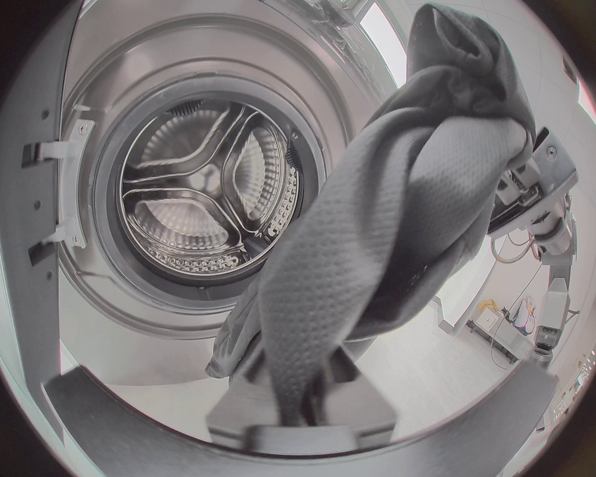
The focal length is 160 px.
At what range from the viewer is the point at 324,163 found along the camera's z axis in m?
0.23

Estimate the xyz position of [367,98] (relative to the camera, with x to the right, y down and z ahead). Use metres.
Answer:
(0.115, -0.232, 0.202)

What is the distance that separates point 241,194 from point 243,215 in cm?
7.1

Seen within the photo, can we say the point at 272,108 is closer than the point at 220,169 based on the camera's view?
Yes

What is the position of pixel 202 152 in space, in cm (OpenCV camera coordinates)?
(-24.0, -21.6, 34.1)

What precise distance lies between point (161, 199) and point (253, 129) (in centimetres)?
31.9

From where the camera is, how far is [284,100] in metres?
0.15

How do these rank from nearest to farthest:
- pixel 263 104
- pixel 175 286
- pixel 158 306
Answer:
1. pixel 263 104
2. pixel 158 306
3. pixel 175 286

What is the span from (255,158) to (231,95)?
13.10 inches

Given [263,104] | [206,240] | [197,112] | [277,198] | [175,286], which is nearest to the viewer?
[263,104]

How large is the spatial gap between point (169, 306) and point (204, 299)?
0.06 meters

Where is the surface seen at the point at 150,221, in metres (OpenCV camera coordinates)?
(-0.391, -0.044, 0.332)

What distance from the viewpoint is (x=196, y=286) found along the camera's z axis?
0.831 feet

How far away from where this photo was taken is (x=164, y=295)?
0.575 ft

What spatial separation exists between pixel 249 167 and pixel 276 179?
0.10 meters

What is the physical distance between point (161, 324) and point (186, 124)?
43.8cm

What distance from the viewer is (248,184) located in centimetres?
46.7

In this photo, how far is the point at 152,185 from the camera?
310 millimetres

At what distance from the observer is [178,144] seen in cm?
30.5

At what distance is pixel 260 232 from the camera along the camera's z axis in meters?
0.57

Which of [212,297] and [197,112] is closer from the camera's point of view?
[212,297]

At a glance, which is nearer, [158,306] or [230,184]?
[158,306]

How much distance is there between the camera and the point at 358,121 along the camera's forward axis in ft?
0.72
